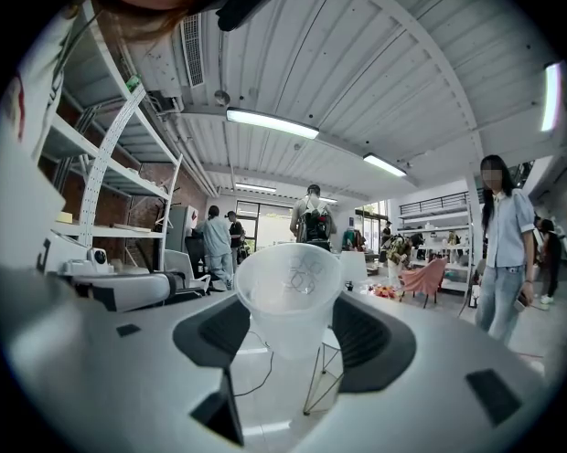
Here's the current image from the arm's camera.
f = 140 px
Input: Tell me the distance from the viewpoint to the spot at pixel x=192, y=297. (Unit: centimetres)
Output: approximately 98.7 centimetres
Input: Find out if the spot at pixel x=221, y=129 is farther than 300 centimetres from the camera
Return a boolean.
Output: false
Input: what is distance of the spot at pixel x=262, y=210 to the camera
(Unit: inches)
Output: approximately 211.0 inches
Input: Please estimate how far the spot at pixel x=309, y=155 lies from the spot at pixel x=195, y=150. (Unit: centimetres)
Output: approximately 263.2 centimetres
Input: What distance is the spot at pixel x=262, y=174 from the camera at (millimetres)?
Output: approximately 3698 millimetres
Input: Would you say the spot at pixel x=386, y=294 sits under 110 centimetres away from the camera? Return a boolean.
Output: true
